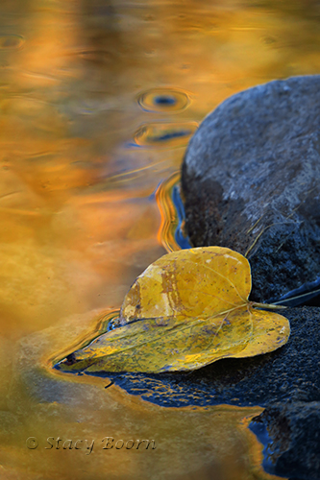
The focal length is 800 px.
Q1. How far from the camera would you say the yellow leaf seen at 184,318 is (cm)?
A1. 32.5cm.

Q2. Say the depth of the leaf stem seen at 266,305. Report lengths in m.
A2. 0.336m.

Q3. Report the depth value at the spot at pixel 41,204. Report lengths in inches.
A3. 18.4in.

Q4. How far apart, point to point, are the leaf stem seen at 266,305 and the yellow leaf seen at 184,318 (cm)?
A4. 3.7cm.

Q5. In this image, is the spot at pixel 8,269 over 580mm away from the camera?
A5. No.

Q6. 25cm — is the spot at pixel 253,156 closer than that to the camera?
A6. No.

